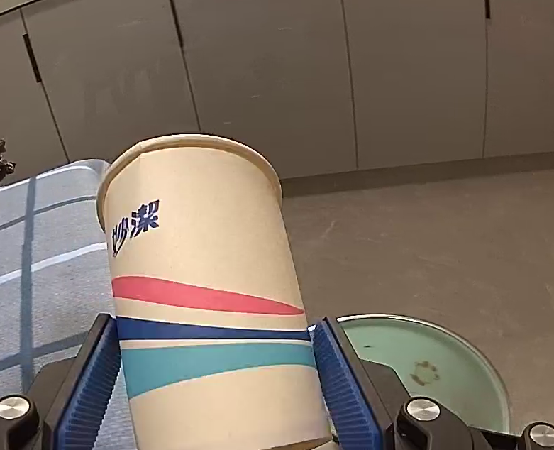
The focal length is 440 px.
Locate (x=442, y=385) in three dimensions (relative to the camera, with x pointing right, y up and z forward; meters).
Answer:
(0.158, -0.146, 0.368)

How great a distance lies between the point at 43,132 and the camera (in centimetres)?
115.6

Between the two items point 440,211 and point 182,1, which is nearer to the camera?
point 182,1

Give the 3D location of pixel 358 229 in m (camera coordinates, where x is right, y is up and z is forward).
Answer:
(0.218, -0.012, 1.157)

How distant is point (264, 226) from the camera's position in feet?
0.383

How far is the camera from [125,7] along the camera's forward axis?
38.35 inches

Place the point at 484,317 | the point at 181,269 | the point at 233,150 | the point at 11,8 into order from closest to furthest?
1. the point at 181,269
2. the point at 233,150
3. the point at 484,317
4. the point at 11,8

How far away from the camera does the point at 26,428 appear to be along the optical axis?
6.4cm

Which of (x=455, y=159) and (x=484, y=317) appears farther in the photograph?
(x=455, y=159)

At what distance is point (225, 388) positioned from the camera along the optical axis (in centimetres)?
9.1

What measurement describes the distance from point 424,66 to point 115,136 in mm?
886

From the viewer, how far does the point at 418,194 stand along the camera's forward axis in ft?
4.099

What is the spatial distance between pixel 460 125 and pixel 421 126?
122 millimetres

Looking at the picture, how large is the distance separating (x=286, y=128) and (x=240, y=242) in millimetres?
1103

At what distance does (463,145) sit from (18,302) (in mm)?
1226

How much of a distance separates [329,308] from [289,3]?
0.731m

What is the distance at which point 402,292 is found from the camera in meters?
0.955

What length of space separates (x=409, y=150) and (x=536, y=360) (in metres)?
0.694

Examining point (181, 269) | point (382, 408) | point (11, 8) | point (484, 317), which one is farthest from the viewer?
point (11, 8)

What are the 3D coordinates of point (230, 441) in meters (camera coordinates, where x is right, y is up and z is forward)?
(-0.009, -0.046, 0.085)

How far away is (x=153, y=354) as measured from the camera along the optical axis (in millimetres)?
96

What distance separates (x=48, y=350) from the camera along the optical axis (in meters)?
0.246

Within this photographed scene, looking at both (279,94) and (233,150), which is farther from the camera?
(279,94)
